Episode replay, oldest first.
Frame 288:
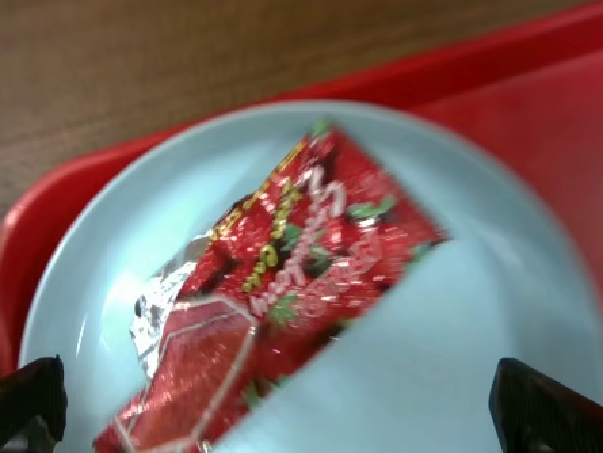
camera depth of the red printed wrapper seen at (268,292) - 14.2cm
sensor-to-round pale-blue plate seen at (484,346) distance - 15.4cm
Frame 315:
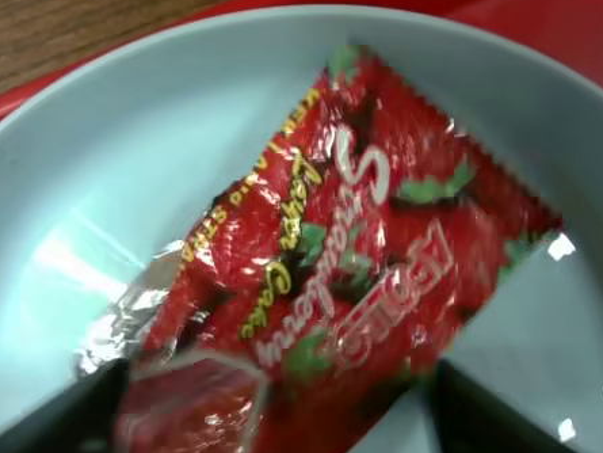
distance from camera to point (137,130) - 8.7cm
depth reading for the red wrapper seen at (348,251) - 8.2cm
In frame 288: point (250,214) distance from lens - 14.1cm
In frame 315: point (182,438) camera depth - 8.4cm
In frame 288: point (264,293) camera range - 14.2cm
